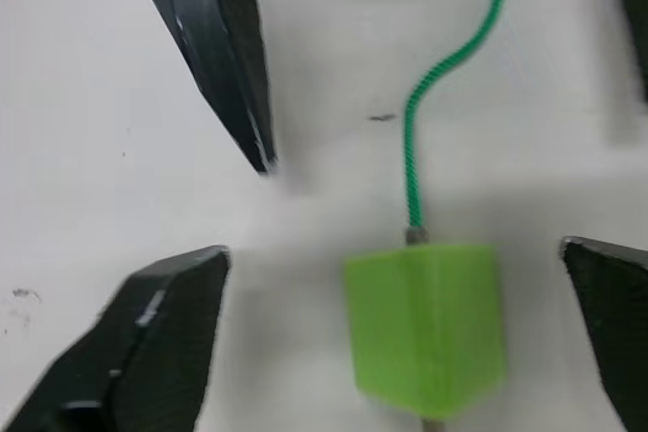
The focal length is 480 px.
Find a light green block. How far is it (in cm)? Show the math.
Location: (422, 302)
Edges: (417, 247), (436, 419)
Span in the image = sqrt((436 - 417)^2 + (419 - 247)^2) = 173 px
Real span ≈ 3.0 cm
Distance = focal length * real span / span in the image = 480 * 3.0 / 173 = 8.3 cm
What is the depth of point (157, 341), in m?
0.066
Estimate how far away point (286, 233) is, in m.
0.108
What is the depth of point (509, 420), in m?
0.092
